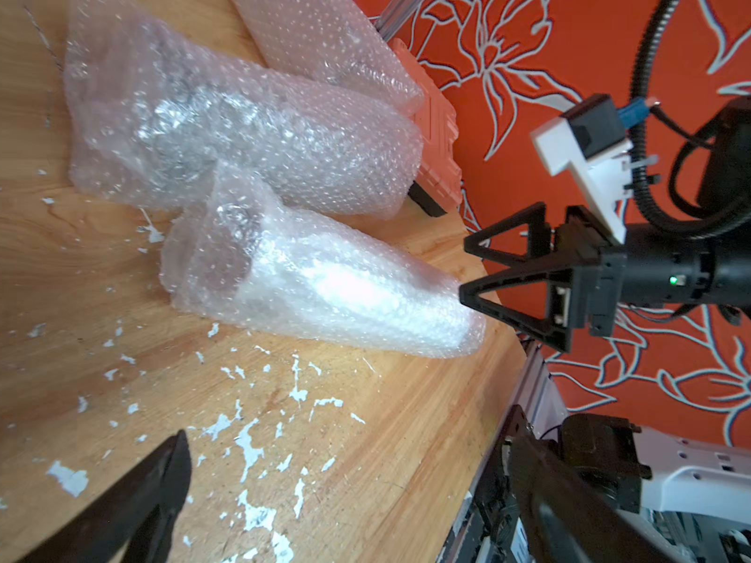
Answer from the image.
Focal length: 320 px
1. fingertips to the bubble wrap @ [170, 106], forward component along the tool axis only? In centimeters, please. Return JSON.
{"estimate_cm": 12.9}
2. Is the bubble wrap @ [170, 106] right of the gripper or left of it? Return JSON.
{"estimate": "left"}
